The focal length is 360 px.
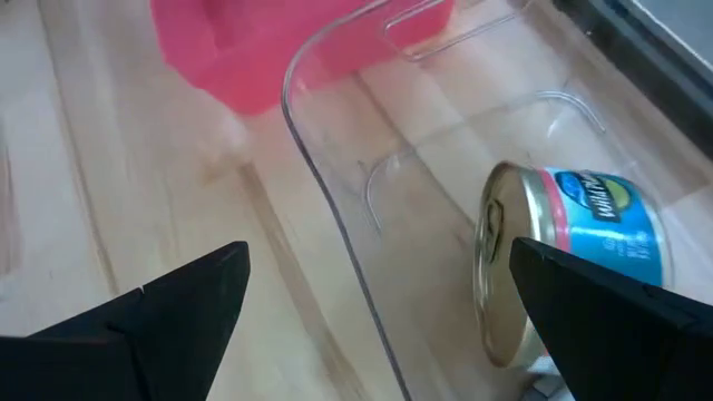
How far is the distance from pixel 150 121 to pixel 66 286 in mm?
127

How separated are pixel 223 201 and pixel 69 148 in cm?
14.4

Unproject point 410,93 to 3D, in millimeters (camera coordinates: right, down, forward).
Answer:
(37, -68, 239)

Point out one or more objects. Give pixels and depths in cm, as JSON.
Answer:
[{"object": "tuna can", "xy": [611, 237], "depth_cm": 12.2}]

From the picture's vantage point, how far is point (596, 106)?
0.699 ft

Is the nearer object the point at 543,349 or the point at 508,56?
the point at 543,349

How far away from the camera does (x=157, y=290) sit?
0.073 metres

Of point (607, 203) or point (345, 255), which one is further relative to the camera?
point (345, 255)

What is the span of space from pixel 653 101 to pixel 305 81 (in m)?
0.209

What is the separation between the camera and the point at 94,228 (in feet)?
0.824

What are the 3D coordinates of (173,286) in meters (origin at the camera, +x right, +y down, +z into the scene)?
(-0.037, 0.019, 0.075)

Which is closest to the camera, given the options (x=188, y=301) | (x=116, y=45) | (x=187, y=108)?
(x=188, y=301)

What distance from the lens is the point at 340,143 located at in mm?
237

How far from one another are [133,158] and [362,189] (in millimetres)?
173

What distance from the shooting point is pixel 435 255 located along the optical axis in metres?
0.205

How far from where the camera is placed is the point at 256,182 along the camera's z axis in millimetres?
240

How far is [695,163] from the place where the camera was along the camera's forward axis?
0.636 feet

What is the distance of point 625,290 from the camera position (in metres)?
0.071
